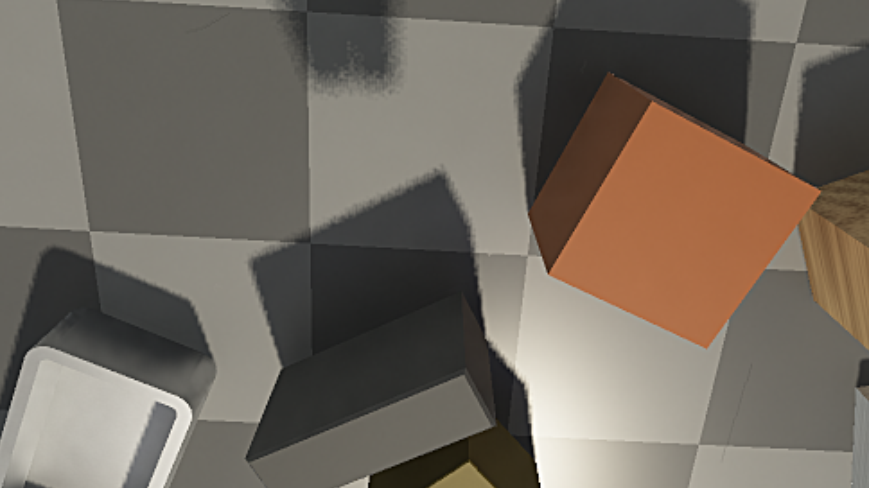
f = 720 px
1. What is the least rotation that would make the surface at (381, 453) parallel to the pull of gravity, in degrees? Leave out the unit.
90
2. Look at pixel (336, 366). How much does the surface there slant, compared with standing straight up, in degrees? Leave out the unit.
0
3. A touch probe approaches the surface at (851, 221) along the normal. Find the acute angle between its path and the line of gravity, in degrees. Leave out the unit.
90
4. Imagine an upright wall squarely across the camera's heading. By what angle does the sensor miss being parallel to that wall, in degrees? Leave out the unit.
69
